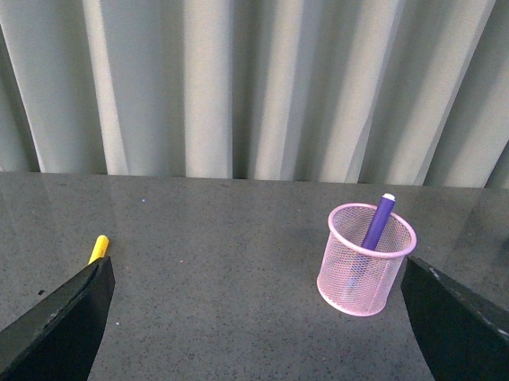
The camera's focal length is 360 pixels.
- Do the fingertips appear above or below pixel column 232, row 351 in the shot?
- In the shot, the fingertips are above pixel column 232, row 351.
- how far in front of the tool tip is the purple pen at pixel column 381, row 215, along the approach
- It's 25.7cm.
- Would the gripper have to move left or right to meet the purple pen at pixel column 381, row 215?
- It's right for the purple pen at pixel column 381, row 215.
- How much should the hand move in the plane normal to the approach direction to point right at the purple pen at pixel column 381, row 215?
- Shift 17.1cm to the right and 14.9cm down.
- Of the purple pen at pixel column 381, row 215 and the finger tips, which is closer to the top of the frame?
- The purple pen at pixel column 381, row 215 is closer to the top edge than the finger tips.
